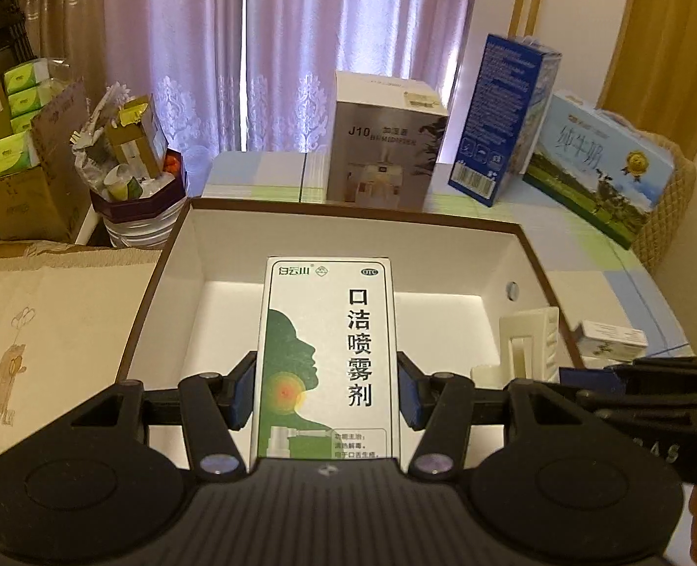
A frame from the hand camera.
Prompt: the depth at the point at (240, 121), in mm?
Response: approx. 1331 millimeters

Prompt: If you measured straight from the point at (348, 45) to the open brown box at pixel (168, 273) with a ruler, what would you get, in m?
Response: approx. 1.294 meters

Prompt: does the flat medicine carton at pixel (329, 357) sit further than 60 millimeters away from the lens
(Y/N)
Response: Y

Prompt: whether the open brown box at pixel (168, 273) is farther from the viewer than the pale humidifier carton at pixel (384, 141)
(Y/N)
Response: N

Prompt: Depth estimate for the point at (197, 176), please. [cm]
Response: approx. 141.3 centimeters

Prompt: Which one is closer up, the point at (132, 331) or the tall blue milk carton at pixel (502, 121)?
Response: the point at (132, 331)

